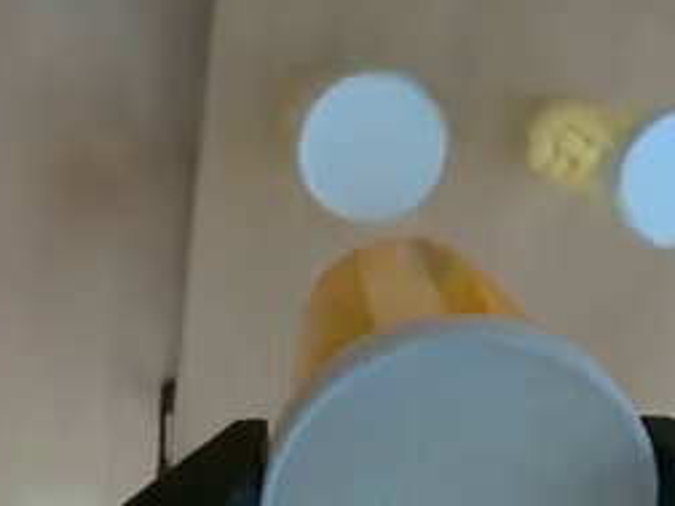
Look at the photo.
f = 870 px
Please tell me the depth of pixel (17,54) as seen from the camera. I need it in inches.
approx. 9.5 inches
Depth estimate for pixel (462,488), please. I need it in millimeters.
approx. 96 millimeters
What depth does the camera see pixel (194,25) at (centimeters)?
approx. 24.6 centimeters
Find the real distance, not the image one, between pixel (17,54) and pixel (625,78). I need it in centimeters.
approx. 16.0 centimeters
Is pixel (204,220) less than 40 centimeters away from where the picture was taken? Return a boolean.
true
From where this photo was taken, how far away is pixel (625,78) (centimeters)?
approx. 22.2 centimeters
